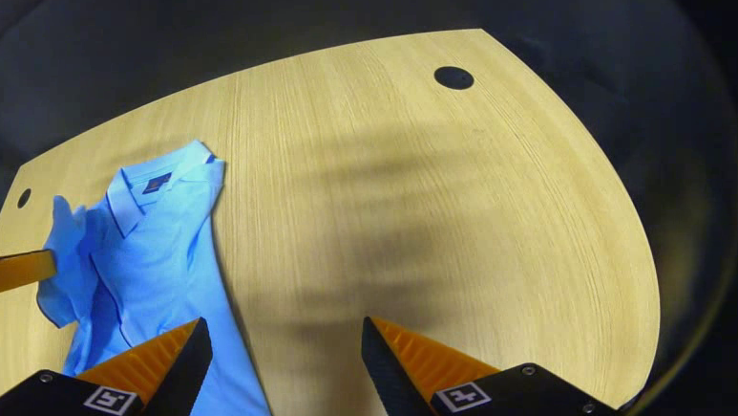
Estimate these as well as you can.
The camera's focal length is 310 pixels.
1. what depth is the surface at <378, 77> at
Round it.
38cm
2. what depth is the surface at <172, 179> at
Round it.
30cm
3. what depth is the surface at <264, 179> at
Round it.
30cm
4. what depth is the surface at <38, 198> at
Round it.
32cm
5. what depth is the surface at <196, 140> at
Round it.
33cm
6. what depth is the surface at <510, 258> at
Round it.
24cm
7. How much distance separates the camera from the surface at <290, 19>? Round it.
35cm
